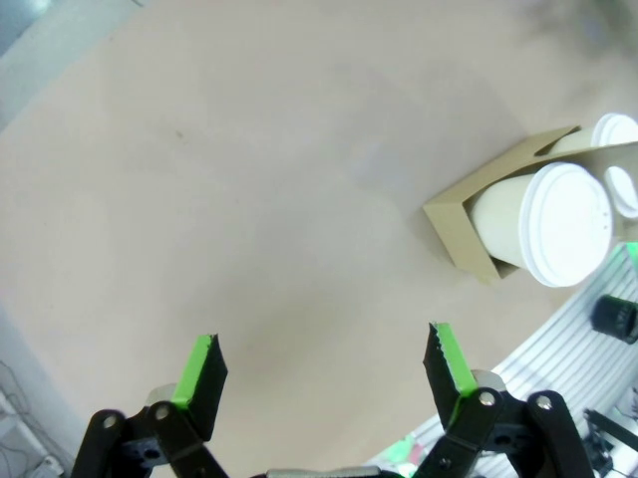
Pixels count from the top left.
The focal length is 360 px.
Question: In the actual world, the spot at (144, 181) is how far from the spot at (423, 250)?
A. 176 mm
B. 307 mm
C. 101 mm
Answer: B

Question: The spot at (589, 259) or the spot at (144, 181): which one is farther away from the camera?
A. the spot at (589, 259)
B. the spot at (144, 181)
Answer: B

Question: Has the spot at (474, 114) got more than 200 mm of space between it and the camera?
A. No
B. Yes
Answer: B

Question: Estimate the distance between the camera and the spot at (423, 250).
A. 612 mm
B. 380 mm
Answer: B

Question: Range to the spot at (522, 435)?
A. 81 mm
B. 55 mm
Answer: A

